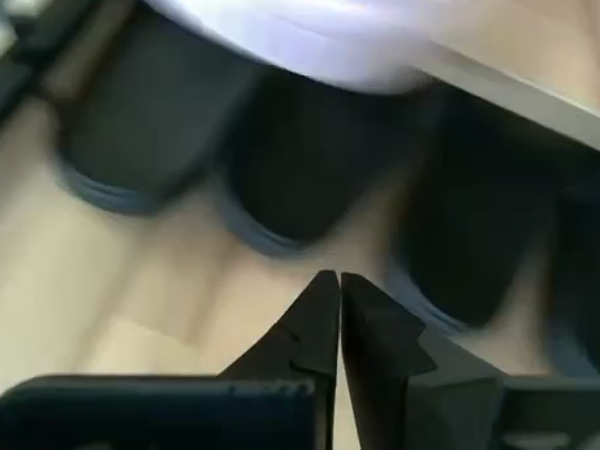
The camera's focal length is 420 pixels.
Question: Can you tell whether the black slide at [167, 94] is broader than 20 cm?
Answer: nope

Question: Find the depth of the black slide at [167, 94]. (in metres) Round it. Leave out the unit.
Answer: 0.23

